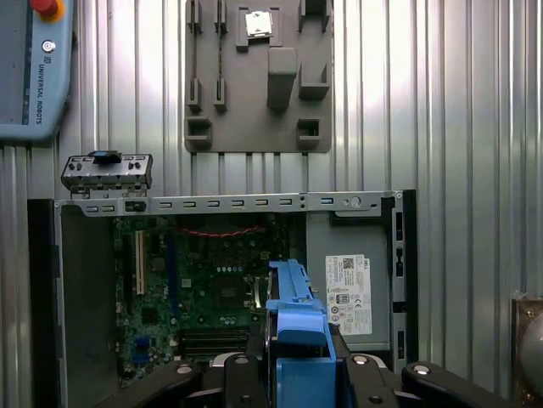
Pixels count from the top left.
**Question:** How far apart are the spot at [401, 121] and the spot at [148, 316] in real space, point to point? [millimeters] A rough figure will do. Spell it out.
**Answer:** Four hundred fifty-four millimetres

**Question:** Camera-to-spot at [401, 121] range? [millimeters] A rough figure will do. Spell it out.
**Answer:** Four hundred eighty-four millimetres

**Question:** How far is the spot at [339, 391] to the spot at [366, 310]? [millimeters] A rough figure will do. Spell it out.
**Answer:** Two hundred twenty-two millimetres

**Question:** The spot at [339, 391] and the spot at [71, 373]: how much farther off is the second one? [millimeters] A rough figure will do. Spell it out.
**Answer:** Two hundred twelve millimetres

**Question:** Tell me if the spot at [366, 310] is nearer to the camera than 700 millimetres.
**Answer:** Yes

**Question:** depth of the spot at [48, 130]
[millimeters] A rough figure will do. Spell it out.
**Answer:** Four hundred forty-nine millimetres

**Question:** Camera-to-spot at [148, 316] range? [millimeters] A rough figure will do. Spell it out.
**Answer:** Four hundred sixty-three millimetres

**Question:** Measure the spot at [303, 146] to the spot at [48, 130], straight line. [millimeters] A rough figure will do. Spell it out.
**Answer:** Three hundred forty-eight millimetres

